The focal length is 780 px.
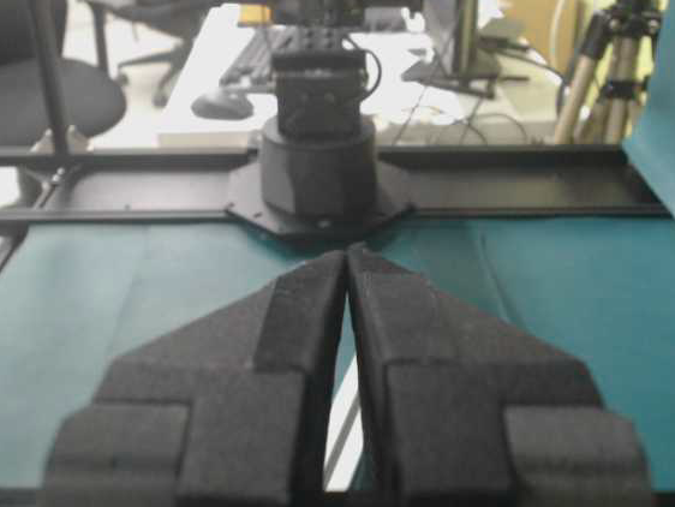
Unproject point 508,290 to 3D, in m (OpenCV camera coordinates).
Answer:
(0.113, 0.024, 0.517)

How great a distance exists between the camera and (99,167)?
2.329ft

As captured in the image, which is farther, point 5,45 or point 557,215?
point 5,45

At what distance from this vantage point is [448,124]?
1110 mm

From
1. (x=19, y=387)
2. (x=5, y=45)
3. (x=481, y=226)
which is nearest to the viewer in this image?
(x=19, y=387)

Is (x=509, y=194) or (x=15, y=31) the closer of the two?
(x=509, y=194)

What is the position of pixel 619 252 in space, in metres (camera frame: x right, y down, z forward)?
(0.202, 0.000, 0.565)

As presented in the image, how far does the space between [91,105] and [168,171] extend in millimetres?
888

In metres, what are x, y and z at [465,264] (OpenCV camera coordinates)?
(0.088, 0.008, 0.542)

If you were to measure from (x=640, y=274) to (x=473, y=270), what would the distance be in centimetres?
11.5

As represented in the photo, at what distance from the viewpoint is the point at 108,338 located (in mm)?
489

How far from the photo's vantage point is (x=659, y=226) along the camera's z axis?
0.60 metres

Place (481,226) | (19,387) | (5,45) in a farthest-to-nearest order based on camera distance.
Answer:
(5,45) > (481,226) > (19,387)

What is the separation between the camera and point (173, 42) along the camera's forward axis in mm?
2760

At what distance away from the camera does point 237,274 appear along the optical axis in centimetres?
55.2

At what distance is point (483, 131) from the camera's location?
1.10m

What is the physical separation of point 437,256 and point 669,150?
0.709 feet

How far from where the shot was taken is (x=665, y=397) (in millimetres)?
430

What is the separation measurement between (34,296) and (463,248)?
300mm

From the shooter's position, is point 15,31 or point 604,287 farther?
point 15,31

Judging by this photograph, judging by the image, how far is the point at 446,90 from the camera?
1.23m

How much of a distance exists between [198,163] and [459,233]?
266mm

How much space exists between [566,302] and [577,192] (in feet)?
0.59
